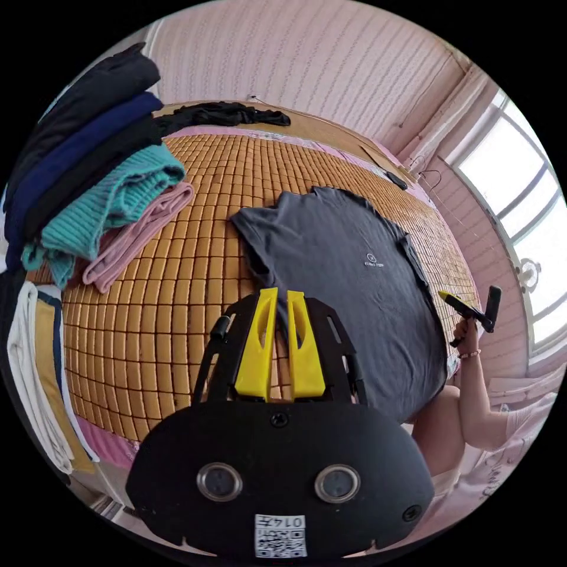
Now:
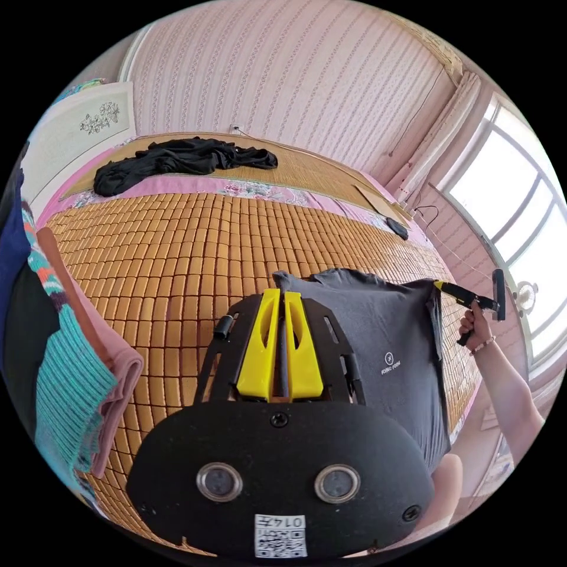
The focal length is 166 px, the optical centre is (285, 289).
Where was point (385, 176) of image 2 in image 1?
[396, 146]
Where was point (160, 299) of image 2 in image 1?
[206, 176]
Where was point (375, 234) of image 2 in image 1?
[371, 176]
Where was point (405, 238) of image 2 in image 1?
[403, 189]
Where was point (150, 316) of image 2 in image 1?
[198, 182]
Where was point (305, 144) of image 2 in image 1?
[317, 112]
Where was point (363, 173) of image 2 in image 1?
[374, 140]
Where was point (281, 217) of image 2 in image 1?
[291, 151]
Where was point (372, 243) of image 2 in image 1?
[367, 179]
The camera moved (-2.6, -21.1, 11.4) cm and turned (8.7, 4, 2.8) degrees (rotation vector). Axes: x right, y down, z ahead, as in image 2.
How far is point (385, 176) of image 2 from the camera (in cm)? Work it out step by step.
In image 1: (396, 146)
Lens distortion: too large to triangulate
Depth: about 137.4 cm
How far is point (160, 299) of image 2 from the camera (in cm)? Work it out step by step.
In image 1: (206, 176)
Lens distortion: too large to triangulate
Depth: about 20.4 cm
